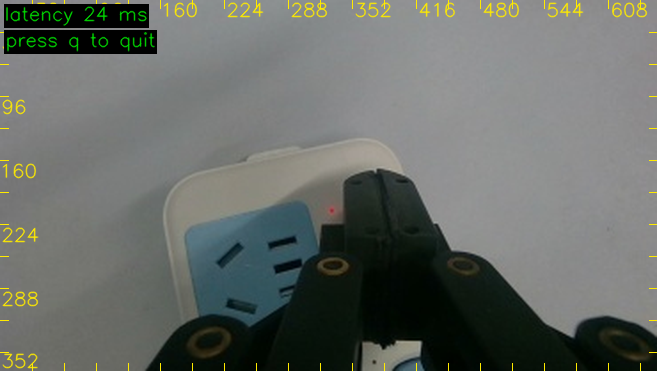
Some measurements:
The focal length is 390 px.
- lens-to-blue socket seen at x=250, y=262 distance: 0.104 meters.
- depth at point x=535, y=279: 0.143 meters.
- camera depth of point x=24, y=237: 0.125 meters.
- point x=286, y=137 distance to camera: 0.144 meters.
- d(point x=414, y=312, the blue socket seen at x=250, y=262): 0.046 meters.
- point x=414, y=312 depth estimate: 0.080 meters.
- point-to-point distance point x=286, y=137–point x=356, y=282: 0.087 meters.
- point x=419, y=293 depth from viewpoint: 0.078 meters.
